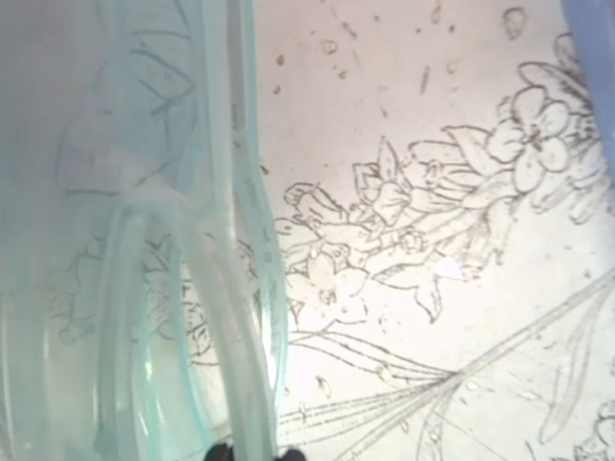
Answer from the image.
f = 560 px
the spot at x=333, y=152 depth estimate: 13.5 cm
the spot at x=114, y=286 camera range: 13.8 cm
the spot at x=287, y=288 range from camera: 14.4 cm
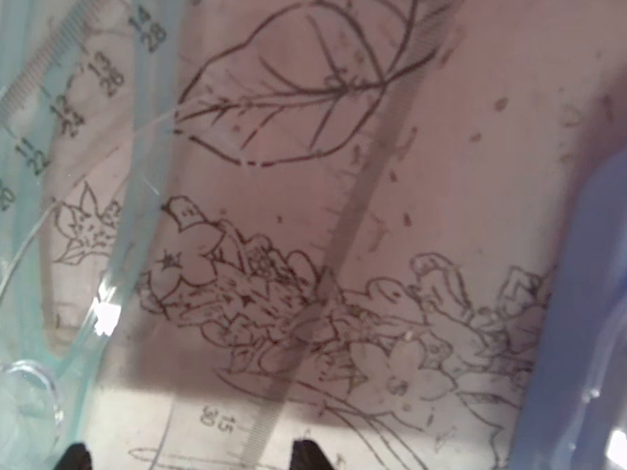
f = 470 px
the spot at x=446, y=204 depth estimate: 9.8 cm
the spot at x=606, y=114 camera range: 9.5 cm
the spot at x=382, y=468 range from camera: 11.8 cm
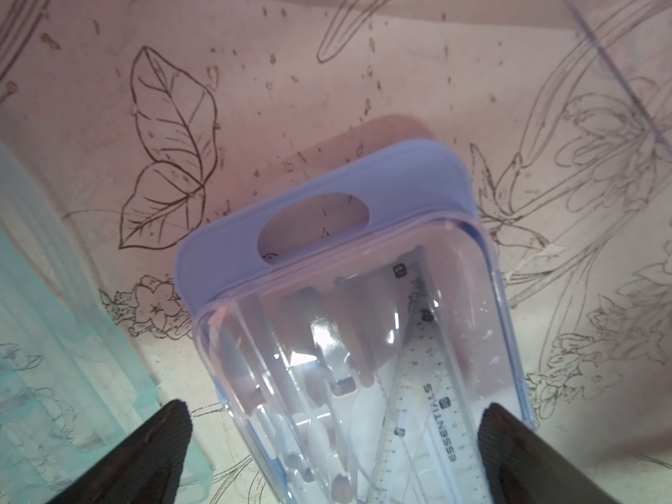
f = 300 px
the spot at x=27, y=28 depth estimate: 9.4 cm
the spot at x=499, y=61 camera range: 9.4 cm
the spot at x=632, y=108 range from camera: 9.7 cm
